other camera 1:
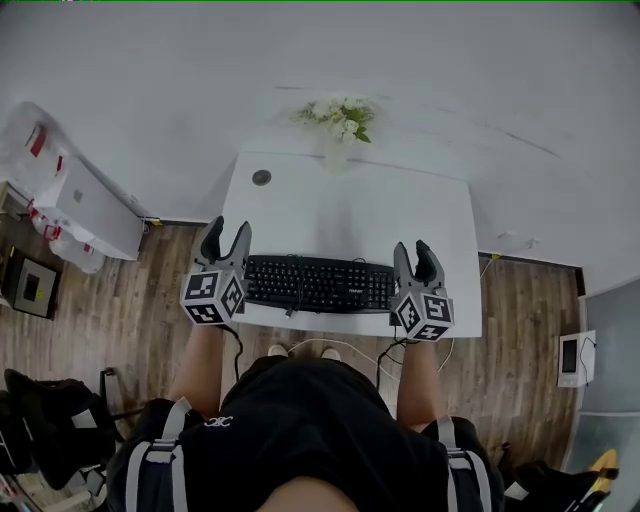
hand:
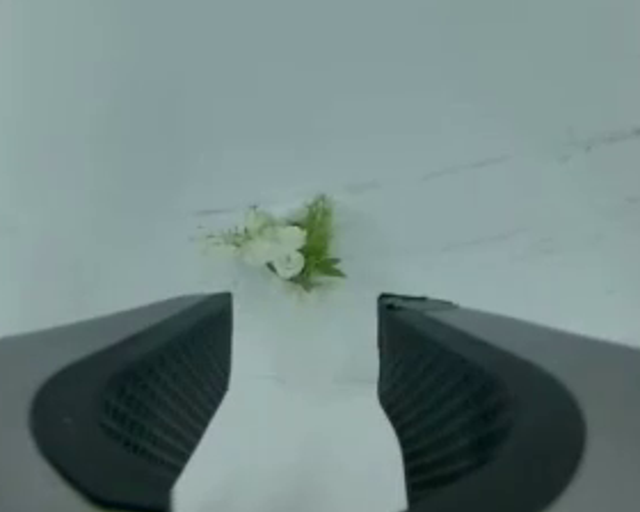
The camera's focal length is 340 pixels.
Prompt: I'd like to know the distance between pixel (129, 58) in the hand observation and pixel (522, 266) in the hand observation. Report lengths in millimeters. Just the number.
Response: 858

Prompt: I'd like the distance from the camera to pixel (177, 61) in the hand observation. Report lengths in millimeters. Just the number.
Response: 577

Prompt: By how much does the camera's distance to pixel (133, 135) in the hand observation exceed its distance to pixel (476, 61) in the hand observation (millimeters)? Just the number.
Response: 200

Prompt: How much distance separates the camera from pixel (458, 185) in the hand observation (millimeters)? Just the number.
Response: 490

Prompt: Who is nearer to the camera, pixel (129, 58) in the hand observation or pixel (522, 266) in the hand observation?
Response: pixel (522, 266) in the hand observation

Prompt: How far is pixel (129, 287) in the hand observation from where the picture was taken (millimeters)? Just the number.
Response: 708

